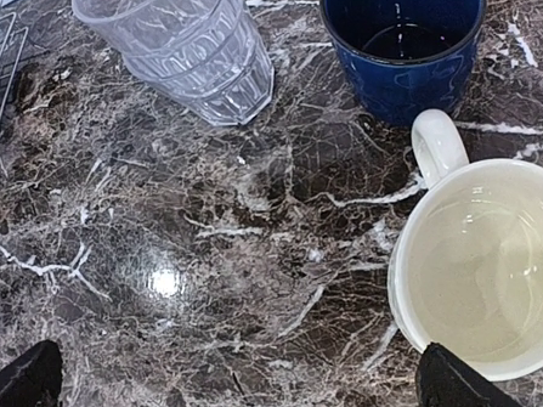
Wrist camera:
Prompt: Should a gripper that must stay clear of the dark blue mug at (x=402, y=0) avoid moving left from the cream mug at (x=495, y=271), as seen by the camera?
a. no
b. yes
Response: b

Prompt: Seen from the camera, does reaching the dark blue mug at (x=402, y=0) from its left put the hand between the cream mug at (x=495, y=271) and the dark blue mug at (x=402, y=0)?
a. yes
b. no
Response: b

